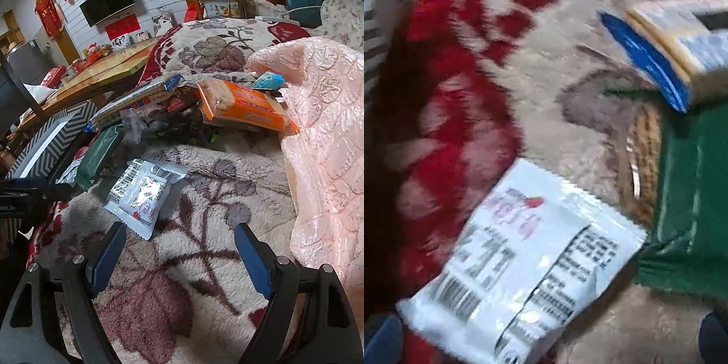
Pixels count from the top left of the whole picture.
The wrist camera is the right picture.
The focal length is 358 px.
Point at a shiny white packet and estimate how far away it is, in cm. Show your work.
Location: (522, 276)
Endpoints: (454, 358), (588, 192)
Size in the image = sqrt((588 - 454)**2 + (358 - 192)**2) = 213 px
Real size ~ 7.9 cm
Depth = focal length * real size / size in the image = 358 * 7.9 / 213 = 13.3 cm
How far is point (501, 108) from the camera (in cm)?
17.6
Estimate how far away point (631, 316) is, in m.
0.138
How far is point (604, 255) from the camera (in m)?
0.124
